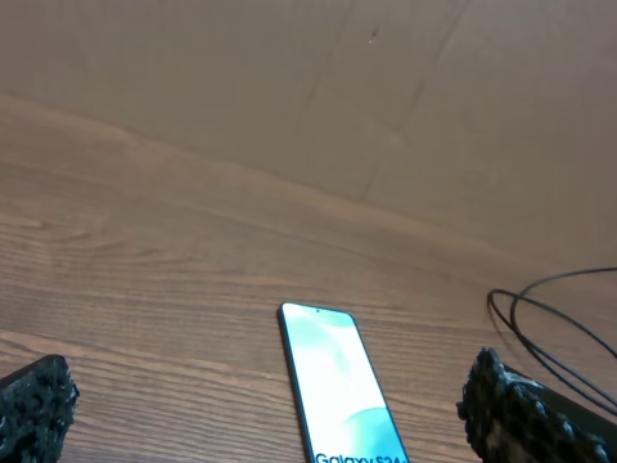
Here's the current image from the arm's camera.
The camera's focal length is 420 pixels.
How much does the wrist need to advance for the fingertips to be even with the phone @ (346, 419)? (Unit: cm) Tell me briefly.

Looks like 13.6 cm.

How far do I need to slide sideways to line up with the phone? (Unit: cm) Tell me briefly.

Just about 4.9 cm right.

From the wrist camera's point of view, how high or low is the phone relative to the gripper's aim? (Unit: cm) Answer in a sentence.

Move 17.7 cm down.

